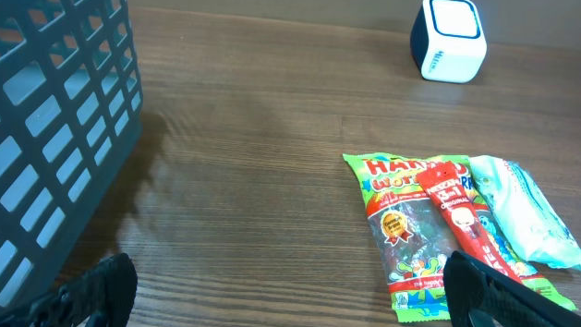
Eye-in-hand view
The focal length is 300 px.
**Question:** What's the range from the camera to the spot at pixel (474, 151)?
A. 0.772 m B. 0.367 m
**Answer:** B. 0.367 m

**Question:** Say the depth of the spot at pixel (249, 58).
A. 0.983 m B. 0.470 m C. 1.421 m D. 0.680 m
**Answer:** B. 0.470 m

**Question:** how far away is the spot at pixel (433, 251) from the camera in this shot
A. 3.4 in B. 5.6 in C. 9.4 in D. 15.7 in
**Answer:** C. 9.4 in

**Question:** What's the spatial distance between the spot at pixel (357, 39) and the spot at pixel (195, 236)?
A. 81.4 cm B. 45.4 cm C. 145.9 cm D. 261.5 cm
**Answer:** B. 45.4 cm

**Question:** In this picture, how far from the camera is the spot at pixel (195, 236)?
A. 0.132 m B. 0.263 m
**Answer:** B. 0.263 m

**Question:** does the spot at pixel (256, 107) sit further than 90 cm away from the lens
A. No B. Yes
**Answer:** A. No

